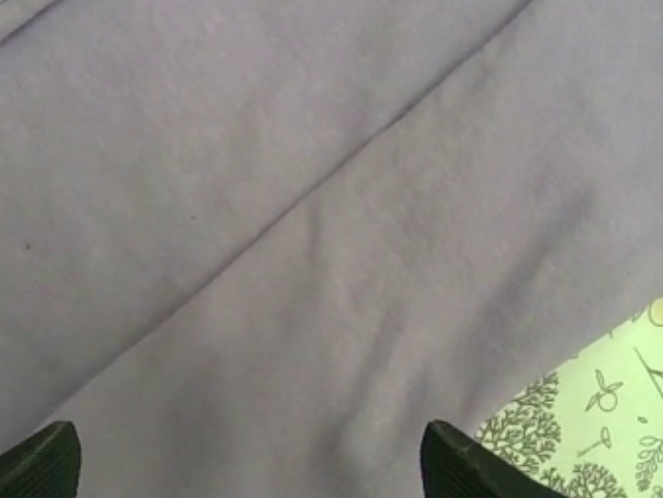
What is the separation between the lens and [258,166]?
21.6cm

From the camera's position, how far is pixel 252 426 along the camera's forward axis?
0.705ft

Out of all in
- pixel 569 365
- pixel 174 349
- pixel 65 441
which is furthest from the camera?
pixel 569 365

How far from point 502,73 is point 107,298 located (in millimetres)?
123

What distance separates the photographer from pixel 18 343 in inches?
8.08

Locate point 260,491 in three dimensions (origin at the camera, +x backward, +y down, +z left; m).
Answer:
(-0.215, 0.069, 0.020)

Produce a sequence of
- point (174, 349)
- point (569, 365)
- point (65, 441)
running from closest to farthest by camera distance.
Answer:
point (65, 441) < point (174, 349) < point (569, 365)

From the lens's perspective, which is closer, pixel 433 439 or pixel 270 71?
pixel 433 439

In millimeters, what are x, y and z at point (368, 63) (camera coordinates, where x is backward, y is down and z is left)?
(-220, -50, -10)

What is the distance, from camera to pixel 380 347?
220 millimetres

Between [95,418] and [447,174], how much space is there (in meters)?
0.117

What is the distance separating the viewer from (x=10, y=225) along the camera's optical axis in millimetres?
206

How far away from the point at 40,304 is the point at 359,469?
10.1 cm

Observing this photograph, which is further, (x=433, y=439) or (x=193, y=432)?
(x=193, y=432)

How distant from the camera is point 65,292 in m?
0.208

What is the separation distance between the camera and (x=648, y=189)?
22.6 cm

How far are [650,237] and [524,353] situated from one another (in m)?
0.047

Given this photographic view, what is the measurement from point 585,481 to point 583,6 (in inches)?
5.27

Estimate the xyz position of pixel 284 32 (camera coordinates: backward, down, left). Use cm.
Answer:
(-21.7, -5.8, 1.3)

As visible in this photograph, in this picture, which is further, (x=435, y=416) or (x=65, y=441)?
(x=435, y=416)

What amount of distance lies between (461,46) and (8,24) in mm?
121

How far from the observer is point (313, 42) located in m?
0.218

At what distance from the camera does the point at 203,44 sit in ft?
0.700
